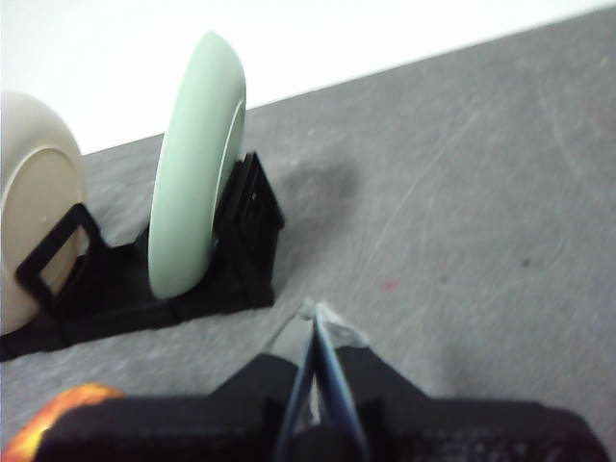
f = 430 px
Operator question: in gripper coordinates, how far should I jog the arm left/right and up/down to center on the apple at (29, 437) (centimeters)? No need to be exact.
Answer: left: 14 centimeters, down: 9 centimeters
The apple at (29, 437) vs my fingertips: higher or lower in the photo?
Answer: lower
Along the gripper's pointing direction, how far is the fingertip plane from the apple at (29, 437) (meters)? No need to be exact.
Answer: 0.04 meters
